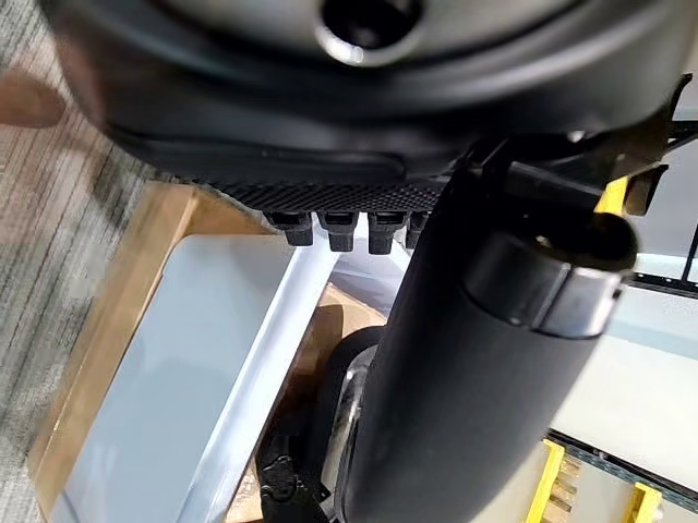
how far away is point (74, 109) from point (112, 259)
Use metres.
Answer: The distance is about 0.219 m.
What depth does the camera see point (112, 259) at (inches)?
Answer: Maybe 20.7 in.
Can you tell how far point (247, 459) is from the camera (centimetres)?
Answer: Point (247, 459) sits about 24.8 cm away.
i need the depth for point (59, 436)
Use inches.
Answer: I'd say 19.1 in.
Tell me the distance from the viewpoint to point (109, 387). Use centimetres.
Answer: 44.9 cm.
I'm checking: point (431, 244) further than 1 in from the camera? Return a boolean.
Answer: true
